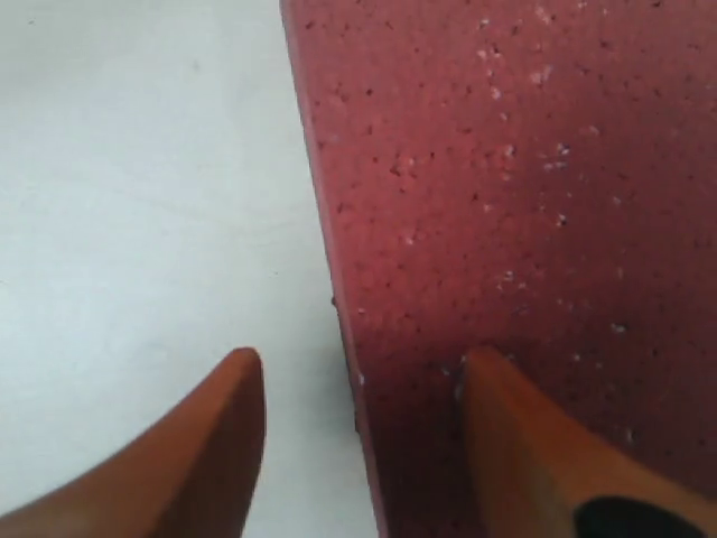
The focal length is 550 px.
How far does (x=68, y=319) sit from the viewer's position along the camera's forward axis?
157mm

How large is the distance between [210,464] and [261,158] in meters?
0.099

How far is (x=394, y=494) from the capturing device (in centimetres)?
11.7

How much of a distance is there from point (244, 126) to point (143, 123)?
2.8cm

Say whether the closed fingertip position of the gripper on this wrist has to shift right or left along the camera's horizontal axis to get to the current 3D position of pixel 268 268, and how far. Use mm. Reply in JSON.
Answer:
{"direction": "left", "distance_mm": 28}

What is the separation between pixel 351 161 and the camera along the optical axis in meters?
0.123

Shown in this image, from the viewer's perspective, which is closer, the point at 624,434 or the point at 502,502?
the point at 502,502

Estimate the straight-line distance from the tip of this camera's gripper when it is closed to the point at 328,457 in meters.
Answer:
0.057

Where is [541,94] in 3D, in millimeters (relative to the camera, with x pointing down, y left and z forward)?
(-33, -41, 123)

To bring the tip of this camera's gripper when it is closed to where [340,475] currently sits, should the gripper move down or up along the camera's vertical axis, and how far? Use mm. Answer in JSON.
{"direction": "down", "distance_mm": 37}

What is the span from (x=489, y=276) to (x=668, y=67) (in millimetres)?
65

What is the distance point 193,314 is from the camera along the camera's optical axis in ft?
0.527

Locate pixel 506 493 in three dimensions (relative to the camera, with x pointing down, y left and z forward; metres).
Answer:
(0.040, -0.024, 0.090)

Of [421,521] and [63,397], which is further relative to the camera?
[63,397]

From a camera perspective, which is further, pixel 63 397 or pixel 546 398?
pixel 63 397

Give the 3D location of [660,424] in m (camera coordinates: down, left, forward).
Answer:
(0.039, -0.066, 0.120)

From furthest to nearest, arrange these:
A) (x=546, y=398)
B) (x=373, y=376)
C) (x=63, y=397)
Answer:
(x=63, y=397) > (x=373, y=376) > (x=546, y=398)

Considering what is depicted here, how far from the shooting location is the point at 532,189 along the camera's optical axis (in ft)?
0.407

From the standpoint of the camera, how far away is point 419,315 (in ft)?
0.389

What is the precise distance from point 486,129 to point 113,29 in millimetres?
109

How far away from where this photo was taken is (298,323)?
164 millimetres

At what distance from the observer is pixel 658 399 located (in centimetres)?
12.0

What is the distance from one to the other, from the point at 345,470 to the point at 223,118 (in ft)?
0.362

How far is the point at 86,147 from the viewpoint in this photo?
6.18 inches

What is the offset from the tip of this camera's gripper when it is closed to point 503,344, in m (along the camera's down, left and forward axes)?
(-0.010, -0.030, 0.001)

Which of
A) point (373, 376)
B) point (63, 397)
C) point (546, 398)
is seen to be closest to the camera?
point (546, 398)
